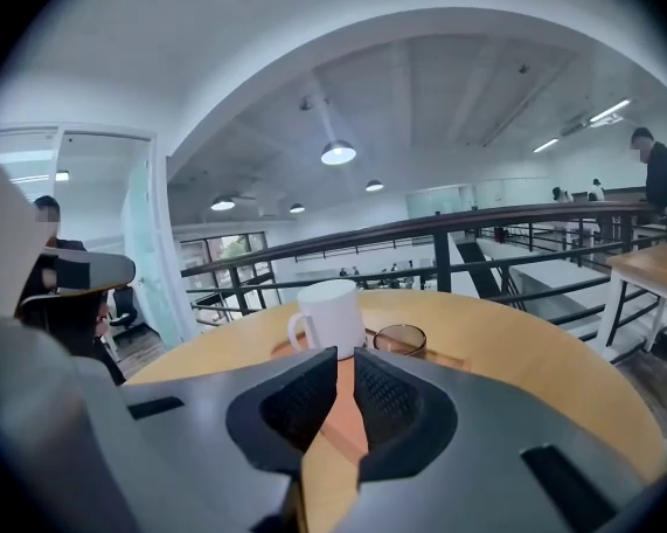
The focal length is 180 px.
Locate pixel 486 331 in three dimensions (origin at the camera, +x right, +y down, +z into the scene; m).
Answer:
(0.299, 0.130, 0.266)

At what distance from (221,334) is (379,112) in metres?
4.258

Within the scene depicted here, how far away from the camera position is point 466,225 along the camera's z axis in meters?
0.579

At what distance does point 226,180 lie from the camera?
4.111 m

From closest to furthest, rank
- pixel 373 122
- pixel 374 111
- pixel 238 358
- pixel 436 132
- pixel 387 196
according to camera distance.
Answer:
pixel 238 358, pixel 374 111, pixel 373 122, pixel 436 132, pixel 387 196

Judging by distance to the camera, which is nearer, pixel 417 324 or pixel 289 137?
pixel 417 324

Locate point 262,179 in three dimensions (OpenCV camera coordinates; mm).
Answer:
(-2089, -2509, 4655)

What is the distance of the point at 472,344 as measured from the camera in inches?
9.84

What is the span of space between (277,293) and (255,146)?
5.176 meters

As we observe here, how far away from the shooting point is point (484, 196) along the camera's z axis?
14.574ft

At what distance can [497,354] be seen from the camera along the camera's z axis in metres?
0.204

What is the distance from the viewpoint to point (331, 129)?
3173mm

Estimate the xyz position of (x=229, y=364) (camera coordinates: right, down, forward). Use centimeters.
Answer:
(-23.8, 22.1, 34.4)

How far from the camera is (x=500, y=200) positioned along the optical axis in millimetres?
4269

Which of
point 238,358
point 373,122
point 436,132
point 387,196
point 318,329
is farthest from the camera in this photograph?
point 387,196

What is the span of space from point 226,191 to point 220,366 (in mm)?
5294

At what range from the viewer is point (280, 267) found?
709.2 centimetres

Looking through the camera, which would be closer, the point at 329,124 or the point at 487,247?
the point at 329,124

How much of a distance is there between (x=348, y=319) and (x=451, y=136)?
5.945 metres

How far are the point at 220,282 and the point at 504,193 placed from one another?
31.482ft

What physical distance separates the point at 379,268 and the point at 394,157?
372.1cm

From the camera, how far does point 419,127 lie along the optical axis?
133.67 inches

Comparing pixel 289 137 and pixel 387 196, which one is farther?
pixel 387 196
